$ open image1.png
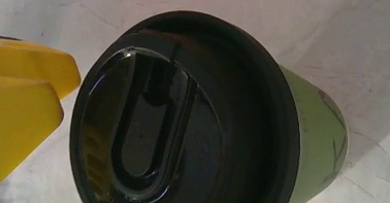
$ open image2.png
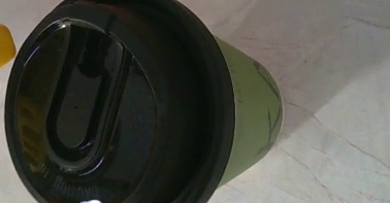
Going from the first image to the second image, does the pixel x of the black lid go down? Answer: Yes.
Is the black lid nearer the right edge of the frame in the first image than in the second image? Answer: Yes.
